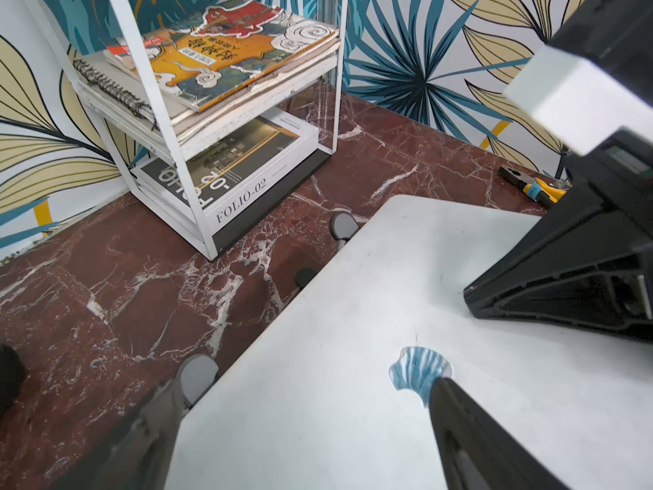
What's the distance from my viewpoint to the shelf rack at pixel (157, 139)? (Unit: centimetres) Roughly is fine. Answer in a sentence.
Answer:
The range from the camera to the shelf rack is 29 centimeters.
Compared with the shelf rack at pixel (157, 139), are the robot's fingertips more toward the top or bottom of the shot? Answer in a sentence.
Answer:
The robot's fingertips are closer to the bottom edge than the shelf rack at pixel (157, 139).
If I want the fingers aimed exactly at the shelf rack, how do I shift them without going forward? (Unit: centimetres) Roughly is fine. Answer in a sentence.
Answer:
Aligning the claw with the shelf rack in the gripper's own frame takes 14 centimeters to the left and 2 centimeters up.
